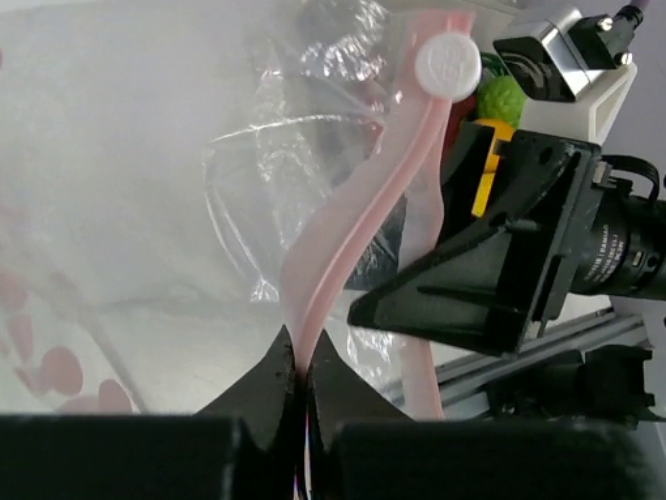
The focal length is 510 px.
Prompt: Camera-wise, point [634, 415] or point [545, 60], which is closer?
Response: point [545, 60]

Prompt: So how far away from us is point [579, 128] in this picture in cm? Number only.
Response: 24.9

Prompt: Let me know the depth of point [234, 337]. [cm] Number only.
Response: 44.2

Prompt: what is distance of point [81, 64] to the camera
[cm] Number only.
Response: 42.9

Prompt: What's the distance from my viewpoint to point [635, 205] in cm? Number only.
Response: 26.8

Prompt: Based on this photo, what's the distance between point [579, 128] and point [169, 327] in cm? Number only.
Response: 32.8

